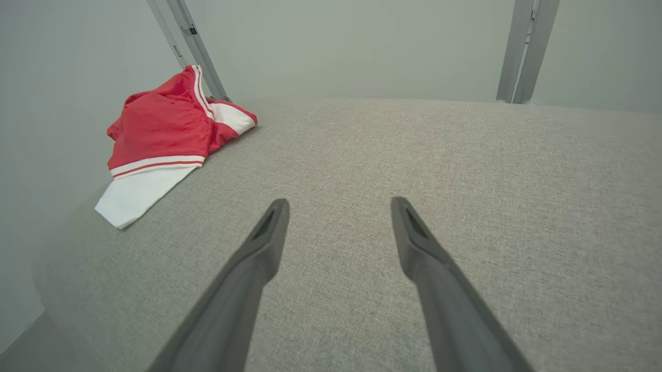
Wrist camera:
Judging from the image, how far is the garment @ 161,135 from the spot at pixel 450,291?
about 428 mm
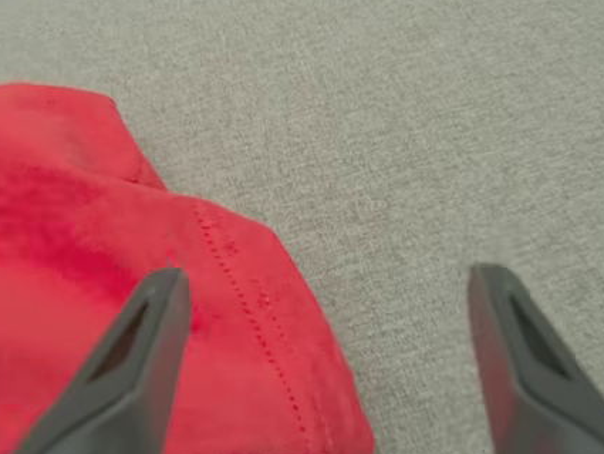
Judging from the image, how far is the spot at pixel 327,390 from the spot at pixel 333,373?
about 4 mm
